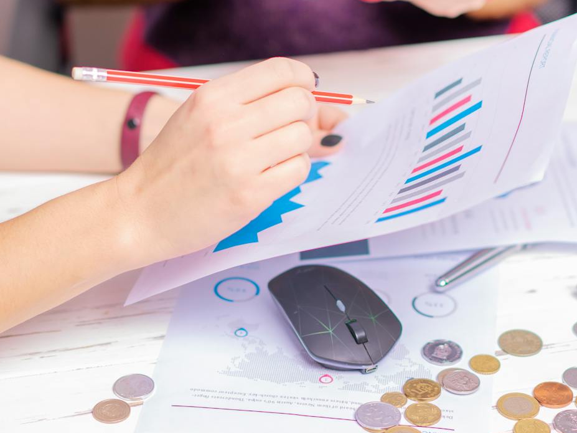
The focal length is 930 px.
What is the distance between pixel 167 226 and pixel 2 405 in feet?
0.51

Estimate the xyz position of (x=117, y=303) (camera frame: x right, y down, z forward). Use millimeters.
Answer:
(-126, 64, 702)

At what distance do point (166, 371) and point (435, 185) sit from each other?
22 cm

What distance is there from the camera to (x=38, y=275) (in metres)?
0.60

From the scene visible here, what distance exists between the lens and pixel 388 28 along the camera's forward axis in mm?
1228

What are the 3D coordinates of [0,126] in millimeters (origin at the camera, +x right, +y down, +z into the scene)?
(-266, -84, 871)

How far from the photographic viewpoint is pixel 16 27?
121cm

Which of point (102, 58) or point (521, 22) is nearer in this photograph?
point (521, 22)

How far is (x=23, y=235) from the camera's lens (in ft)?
1.98

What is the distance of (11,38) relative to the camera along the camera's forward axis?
1197mm

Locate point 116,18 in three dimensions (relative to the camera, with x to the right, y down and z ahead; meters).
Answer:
(-0.39, -0.45, 2.09)

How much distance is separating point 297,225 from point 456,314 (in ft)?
0.44

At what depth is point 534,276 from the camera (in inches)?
27.9

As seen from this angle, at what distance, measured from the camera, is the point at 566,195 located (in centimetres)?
78

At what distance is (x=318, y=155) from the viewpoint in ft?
2.60

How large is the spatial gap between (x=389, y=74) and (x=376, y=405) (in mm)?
518

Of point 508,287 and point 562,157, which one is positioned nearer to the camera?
point 508,287

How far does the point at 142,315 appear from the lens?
0.69 metres

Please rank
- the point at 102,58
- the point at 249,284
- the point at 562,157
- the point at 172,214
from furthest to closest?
1. the point at 102,58
2. the point at 562,157
3. the point at 249,284
4. the point at 172,214

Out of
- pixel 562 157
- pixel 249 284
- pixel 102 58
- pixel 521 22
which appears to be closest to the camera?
pixel 249 284

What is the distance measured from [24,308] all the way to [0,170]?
31cm

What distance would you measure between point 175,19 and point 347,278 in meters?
0.71
